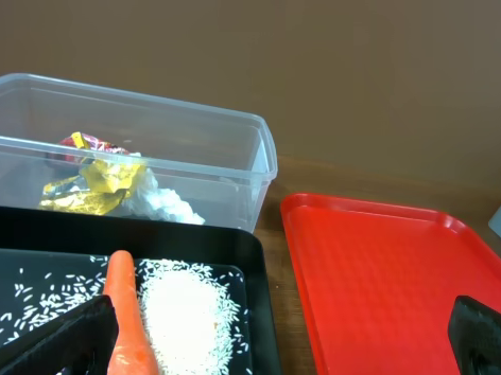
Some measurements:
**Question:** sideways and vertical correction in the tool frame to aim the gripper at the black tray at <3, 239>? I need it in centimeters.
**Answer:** 25.0 centimetres to the left and 9.9 centimetres down.

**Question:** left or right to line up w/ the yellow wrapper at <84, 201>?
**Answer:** Left.

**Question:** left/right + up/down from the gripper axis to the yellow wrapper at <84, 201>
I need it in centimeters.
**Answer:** 19.3 centimetres to the left and 8.1 centimetres down.

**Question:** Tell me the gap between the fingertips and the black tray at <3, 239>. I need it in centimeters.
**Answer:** 32.4 centimetres.

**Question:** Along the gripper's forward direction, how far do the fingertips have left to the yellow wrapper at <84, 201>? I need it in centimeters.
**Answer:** 21.9 centimetres.

